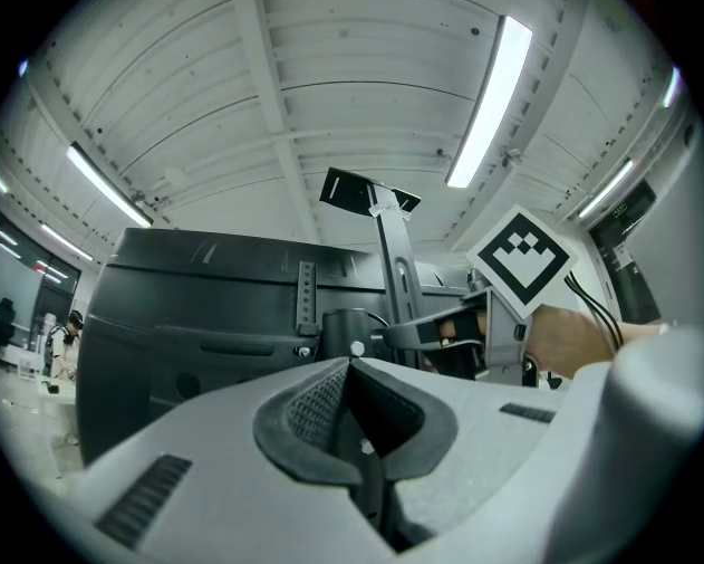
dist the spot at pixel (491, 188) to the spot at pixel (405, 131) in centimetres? 117.9cm
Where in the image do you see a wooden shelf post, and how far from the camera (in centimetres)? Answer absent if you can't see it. absent
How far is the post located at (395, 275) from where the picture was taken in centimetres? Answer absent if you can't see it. 26.5cm
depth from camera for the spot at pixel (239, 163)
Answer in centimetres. 110.3cm
